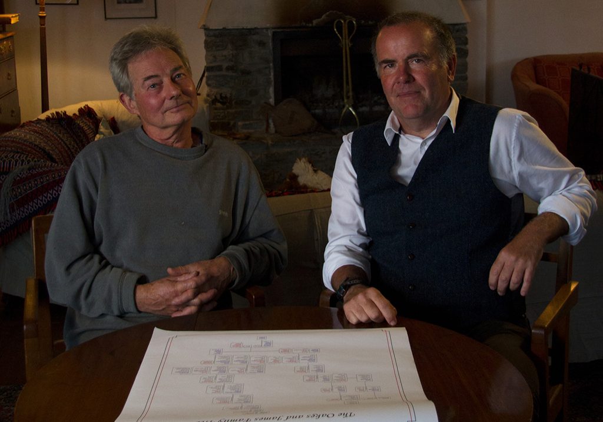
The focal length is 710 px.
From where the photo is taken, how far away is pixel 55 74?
5.58 m

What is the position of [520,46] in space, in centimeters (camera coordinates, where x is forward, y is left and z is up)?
(568, -176, 132)

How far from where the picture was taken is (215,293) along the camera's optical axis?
1.68 meters

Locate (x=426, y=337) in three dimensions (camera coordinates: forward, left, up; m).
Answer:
(1.30, -0.23, -0.23)

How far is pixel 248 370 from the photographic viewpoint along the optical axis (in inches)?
45.2

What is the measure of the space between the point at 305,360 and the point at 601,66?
4.84 m

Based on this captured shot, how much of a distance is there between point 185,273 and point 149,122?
437mm

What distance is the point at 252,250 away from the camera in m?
1.80

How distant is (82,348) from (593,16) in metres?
5.47

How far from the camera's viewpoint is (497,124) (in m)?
1.70

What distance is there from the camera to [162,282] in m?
1.63

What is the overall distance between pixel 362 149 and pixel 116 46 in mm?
688

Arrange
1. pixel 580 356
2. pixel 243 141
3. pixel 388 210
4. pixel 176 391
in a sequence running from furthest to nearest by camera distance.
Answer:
pixel 243 141, pixel 580 356, pixel 388 210, pixel 176 391

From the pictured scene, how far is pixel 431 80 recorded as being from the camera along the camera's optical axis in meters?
1.75

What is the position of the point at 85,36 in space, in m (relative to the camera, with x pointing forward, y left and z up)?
(5.51, 1.68, 1.36)

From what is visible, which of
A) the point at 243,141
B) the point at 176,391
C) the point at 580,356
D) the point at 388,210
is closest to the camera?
the point at 176,391

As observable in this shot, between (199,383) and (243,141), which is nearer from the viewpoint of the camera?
(199,383)

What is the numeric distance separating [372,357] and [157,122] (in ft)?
3.04

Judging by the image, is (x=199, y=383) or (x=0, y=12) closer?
(x=199, y=383)

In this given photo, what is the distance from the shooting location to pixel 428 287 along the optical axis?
166cm

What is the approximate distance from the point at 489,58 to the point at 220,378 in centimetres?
507

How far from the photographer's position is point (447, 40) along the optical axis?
5.85ft

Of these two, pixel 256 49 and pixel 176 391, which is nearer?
pixel 176 391
